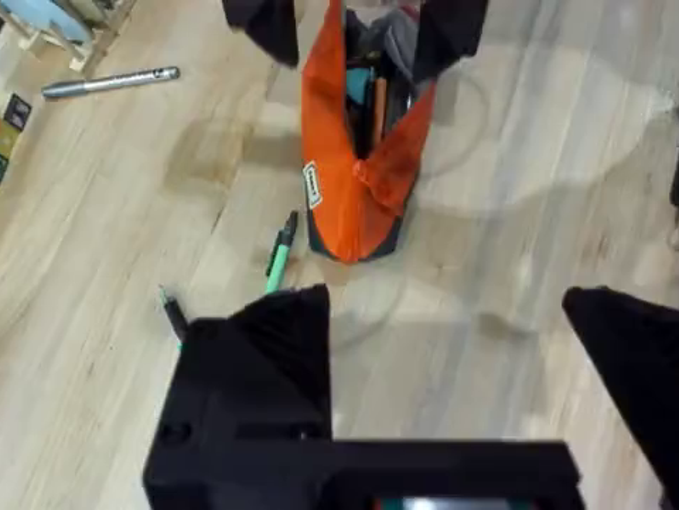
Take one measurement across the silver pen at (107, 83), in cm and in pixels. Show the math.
Real size: about 14.5 cm
Edges: (41, 93), (180, 73)
Size in the image = sqrt((180 - 41)^2 + (93 - 73)^2) = 140 px
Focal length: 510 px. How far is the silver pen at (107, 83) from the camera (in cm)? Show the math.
Distance = focal length * real size / size in the image = 510 * 14.5 / 140 = 52.8 cm
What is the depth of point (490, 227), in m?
0.461
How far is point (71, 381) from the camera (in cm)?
46.3
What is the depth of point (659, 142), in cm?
46.6
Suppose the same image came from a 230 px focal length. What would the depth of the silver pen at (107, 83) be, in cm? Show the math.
Distance = focal length * real size / size in the image = 230 * 14.5 / 140 = 23.8 cm
